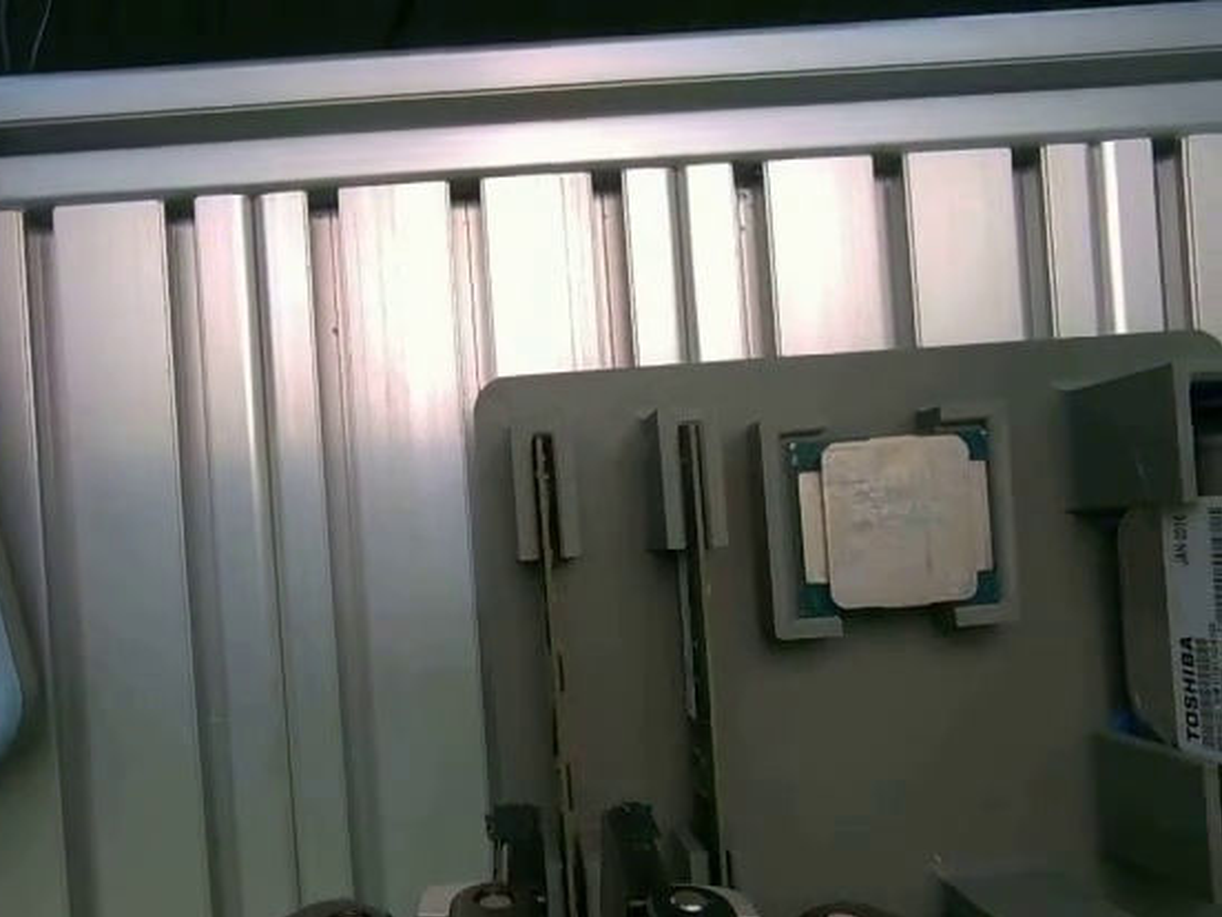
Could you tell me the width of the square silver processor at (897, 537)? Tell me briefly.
That'd be about 4.8 centimetres.
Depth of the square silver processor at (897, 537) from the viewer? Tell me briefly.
Its depth is about 22.2 centimetres.
